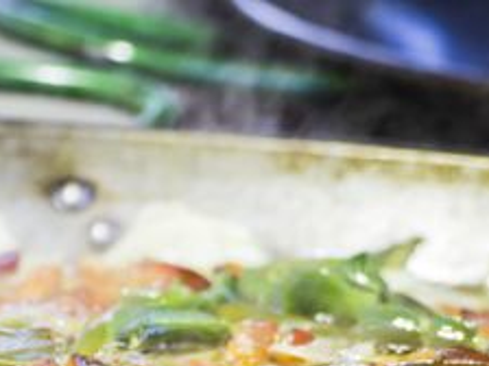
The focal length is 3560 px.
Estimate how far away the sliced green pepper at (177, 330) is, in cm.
108.5
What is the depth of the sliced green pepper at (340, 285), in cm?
111.4
